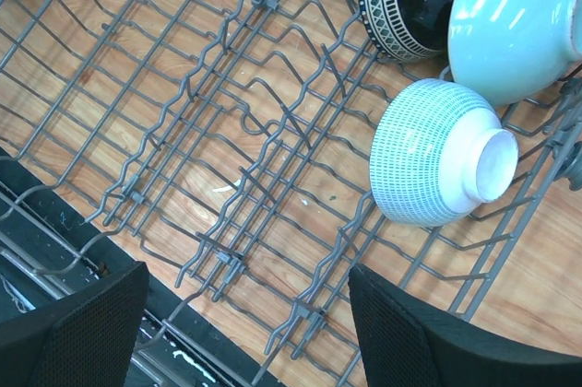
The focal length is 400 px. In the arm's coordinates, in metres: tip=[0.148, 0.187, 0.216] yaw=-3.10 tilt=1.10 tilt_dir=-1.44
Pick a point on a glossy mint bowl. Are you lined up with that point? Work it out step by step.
Glossy mint bowl: pixel (517, 39)
Spot straight below the gripper: (297, 292)
Gap right in the image ≈ 0.160 m
Gap up in the image ≈ 0.161 m
Image right, in the arm's axes = (cos(yaw), sin(yaw)) = (cos(-3.10), sin(-3.10)) = (-0.999, -0.042)
Image up, in the arm's axes = (-sin(yaw), cos(yaw)) = (0.042, -0.999)
Move = gap right * image right + gap up * image up = 0.160 * (-0.999, -0.042) + 0.161 * (0.042, -0.999) = (-0.153, -0.168) m
New position = tip + move = (0.148, 0.187) + (-0.153, -0.168) = (-0.005, 0.019) m
Distance to move = sqrt((-0.153)^2 + (-0.168)^2) = 0.227 m
Lined up (within 0.02 m)? 0.227 >= 0.02, so no
